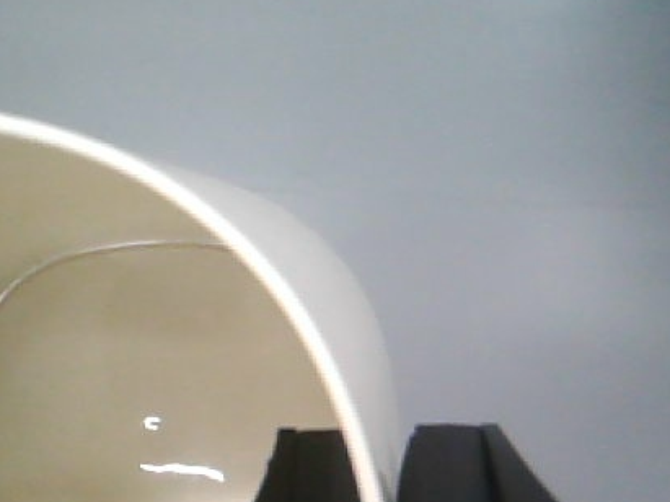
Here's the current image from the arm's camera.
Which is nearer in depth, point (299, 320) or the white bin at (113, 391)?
Point (299, 320)
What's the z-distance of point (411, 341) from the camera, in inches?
48.1in
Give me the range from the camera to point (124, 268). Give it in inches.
6.9in
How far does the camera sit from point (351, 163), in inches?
58.0in
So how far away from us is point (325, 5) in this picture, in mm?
1787mm
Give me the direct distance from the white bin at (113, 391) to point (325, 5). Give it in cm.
169.9cm
